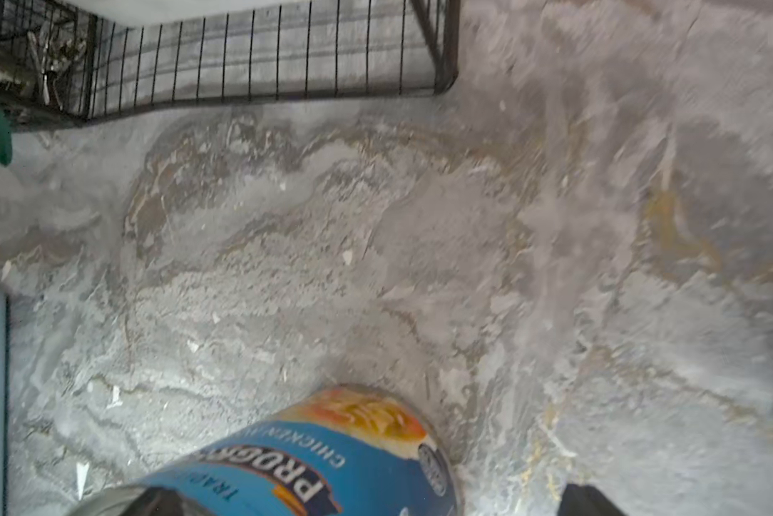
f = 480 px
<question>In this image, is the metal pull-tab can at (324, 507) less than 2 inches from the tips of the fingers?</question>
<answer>yes</answer>
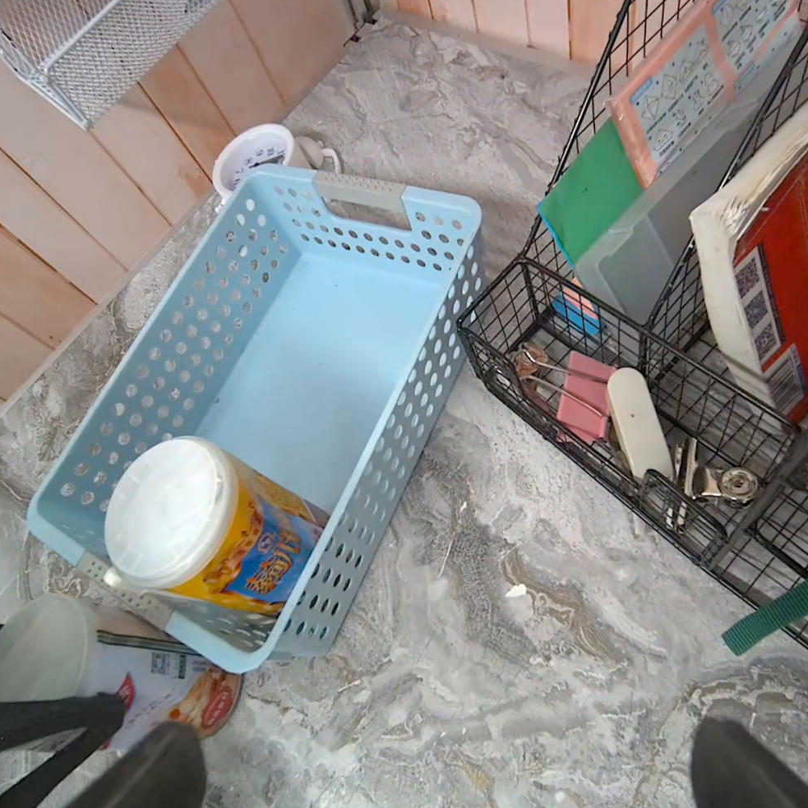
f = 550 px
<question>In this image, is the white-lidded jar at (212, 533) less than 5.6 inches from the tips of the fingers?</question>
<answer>no</answer>
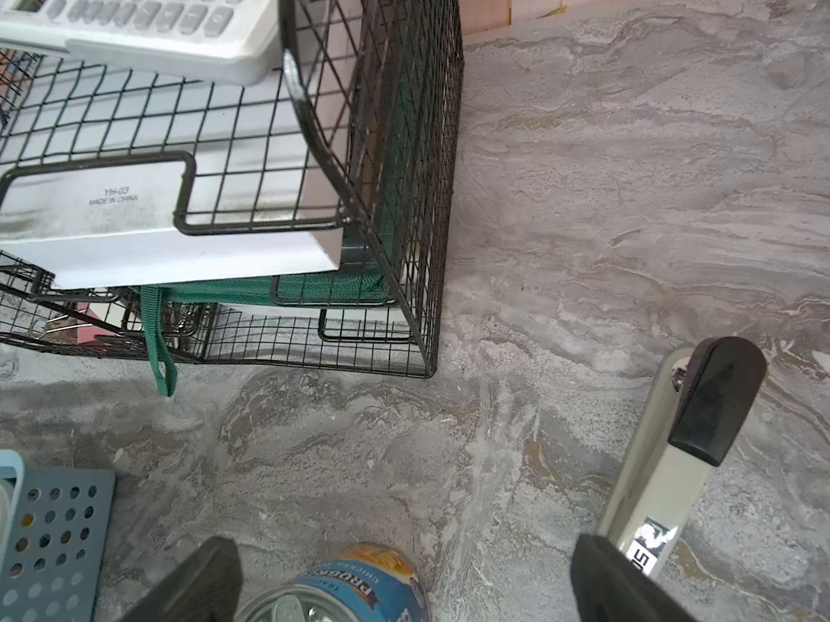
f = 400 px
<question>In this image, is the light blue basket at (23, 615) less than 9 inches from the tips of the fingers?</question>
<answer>no</answer>
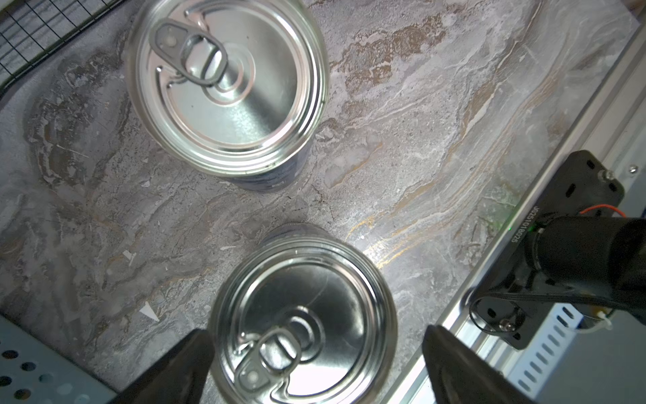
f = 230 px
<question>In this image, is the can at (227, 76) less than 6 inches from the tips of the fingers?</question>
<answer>yes</answer>
